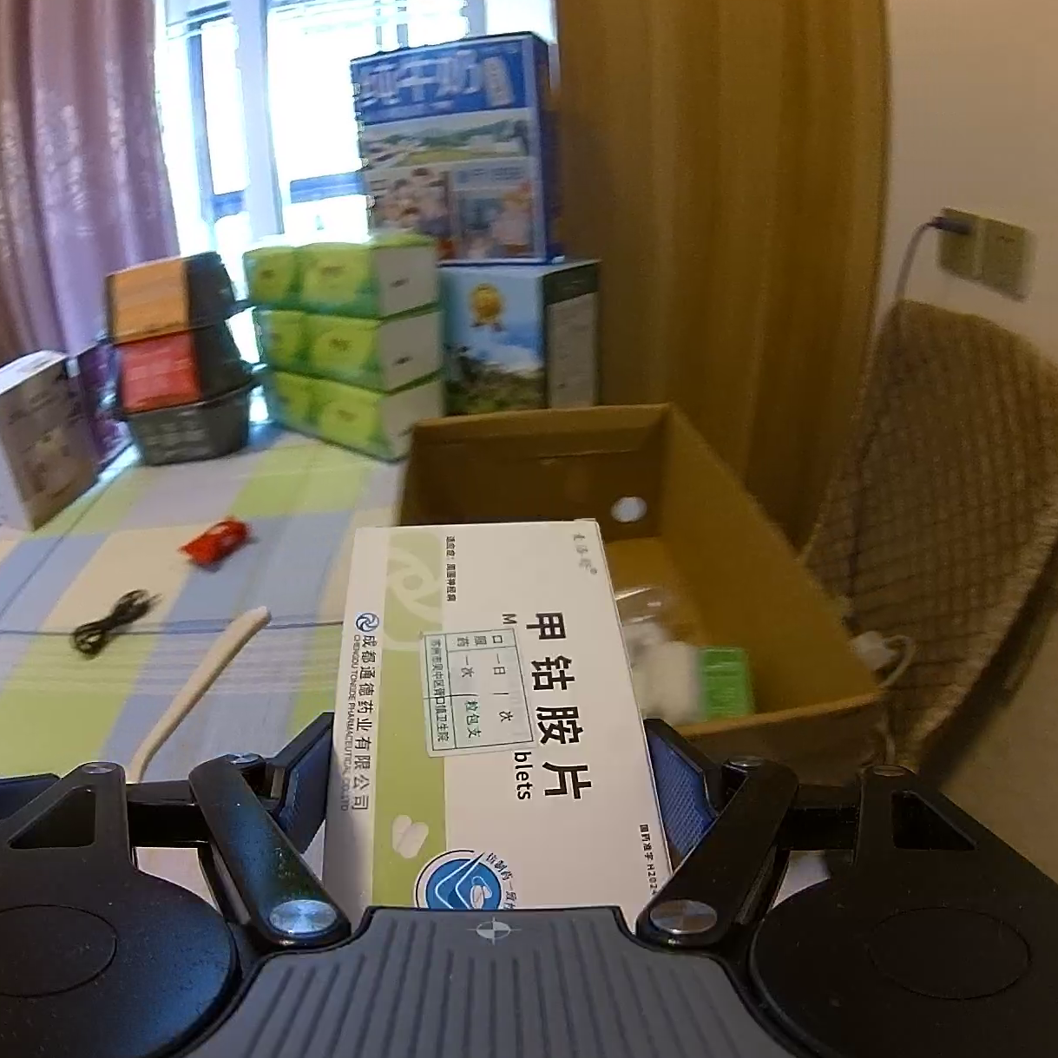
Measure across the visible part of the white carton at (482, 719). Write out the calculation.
Actual span ≈ 6.1 cm
Opposite edges: (335, 716), (640, 723)
Apparent span = √((640 - 335)² + (723 - 716)²) = 305 px
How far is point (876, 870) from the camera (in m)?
0.059
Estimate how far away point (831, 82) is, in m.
0.615
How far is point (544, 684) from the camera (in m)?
0.132
